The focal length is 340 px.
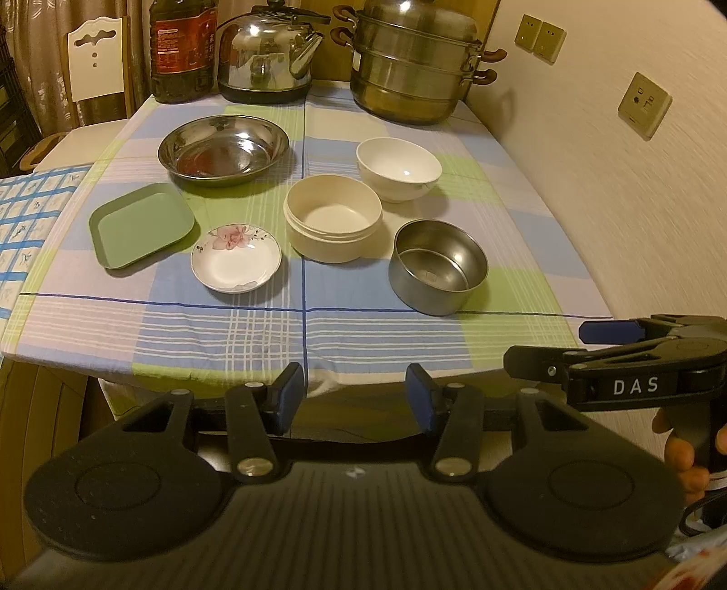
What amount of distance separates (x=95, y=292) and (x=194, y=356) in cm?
16.1

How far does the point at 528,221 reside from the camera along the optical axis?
536 millimetres

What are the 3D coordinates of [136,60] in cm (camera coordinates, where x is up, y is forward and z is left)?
(109.9, 109.3, 106.1)

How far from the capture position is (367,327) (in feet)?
1.165

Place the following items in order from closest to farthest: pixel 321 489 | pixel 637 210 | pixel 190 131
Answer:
pixel 321 489, pixel 637 210, pixel 190 131

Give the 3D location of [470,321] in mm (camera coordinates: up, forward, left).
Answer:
(-39, 380, -135)

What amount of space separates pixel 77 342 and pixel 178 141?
1.216 feet

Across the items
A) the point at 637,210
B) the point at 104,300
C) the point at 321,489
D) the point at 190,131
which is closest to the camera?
the point at 321,489

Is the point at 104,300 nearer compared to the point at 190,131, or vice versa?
the point at 104,300

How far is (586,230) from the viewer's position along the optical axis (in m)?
0.497

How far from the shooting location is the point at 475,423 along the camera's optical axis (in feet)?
0.251

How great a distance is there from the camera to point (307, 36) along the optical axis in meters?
0.569

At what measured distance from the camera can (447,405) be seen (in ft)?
0.314

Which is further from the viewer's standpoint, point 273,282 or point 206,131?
point 206,131

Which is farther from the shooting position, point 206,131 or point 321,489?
point 206,131

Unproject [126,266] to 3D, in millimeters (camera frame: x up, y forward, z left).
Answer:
(26, 342, 278)

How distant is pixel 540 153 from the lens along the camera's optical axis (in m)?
0.601

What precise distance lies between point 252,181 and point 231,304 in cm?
22.6

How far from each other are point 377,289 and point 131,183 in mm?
417

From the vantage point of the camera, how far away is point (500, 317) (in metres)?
0.391

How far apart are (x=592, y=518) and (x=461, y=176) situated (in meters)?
0.616

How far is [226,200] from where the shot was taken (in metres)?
0.443

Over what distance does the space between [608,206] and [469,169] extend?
278mm
